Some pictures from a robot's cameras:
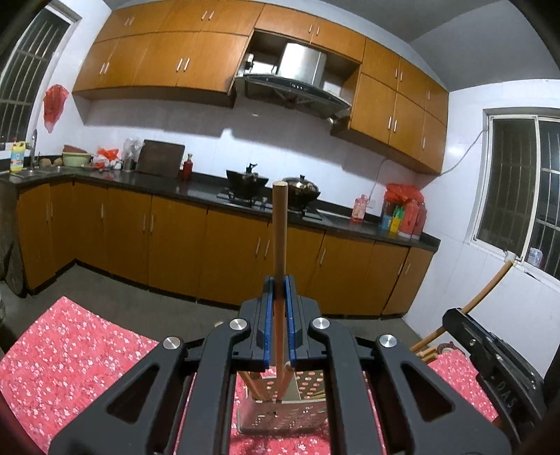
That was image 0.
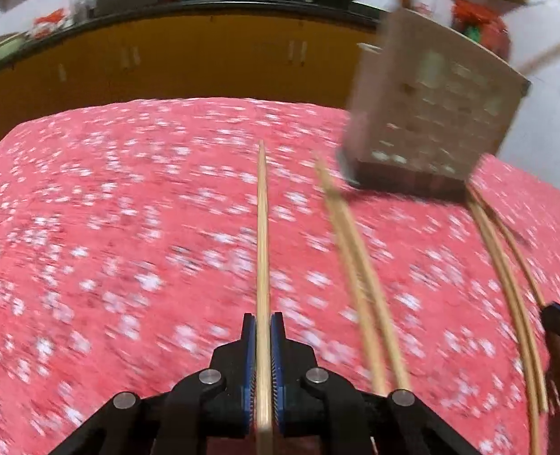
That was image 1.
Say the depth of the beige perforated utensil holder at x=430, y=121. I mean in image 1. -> 0.17 metres.
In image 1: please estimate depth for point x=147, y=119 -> 0.26 metres.
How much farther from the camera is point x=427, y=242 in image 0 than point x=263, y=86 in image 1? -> 0.52 metres.
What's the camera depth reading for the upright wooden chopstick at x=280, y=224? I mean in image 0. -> 0.10 metres.
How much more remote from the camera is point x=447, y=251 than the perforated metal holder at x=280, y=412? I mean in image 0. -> 1.28 metres.
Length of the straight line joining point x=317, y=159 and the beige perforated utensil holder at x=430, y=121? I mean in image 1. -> 0.10 metres.
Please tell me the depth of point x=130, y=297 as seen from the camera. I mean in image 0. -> 1.18 metres.
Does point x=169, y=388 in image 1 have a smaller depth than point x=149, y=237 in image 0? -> Yes.
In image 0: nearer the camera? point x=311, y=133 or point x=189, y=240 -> Point x=189, y=240.
